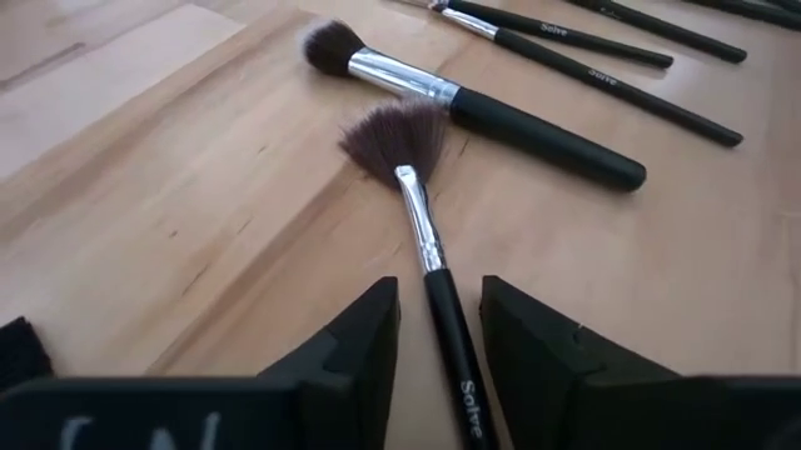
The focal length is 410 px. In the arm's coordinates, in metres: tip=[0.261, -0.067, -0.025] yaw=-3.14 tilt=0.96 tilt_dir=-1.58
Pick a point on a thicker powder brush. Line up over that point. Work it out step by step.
Thicker powder brush: at (476, 106)
Where the gripper would land: (441, 299)
Error right in the image ~ 0.013 m
Error up in the image ~ 0.064 m
Image right, in the arm's axes = (cos(yaw), sin(yaw)) = (cos(-3.14), sin(-3.14)) = (-1.000, -0.002)
Image up, in the arm's axes = (-sin(yaw), cos(yaw)) = (0.002, -1.000)
Move = error right * image right + error up * image up = 0.013 * (-1.000, -0.002) + 0.064 * (0.002, -1.000) = (-0.013, -0.064) m
Goal = tip + move = (0.261, -0.067) + (-0.013, -0.064) = (0.248, -0.131) m
Length of the move = sqrt((-0.013)**2 + (-0.064)**2) = 0.065 m
Lined up to begin with (within 0.02 m)? 0.065 >= 0.02, so no
